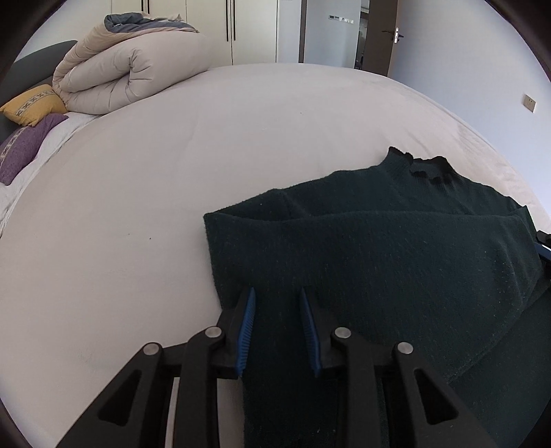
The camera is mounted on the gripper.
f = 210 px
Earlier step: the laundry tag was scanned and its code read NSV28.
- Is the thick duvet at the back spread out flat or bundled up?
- The duvet is bundled up.
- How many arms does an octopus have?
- eight
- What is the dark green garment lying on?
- the bed
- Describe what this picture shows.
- A gripper with dark jaws is over a dark green garment lying on a bed with a pale sheet, with cushions and a rolled-up duvet farther back.
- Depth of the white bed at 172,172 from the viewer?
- 7.3 in
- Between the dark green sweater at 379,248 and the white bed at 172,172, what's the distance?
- 7.6 in
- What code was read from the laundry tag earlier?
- NSV28
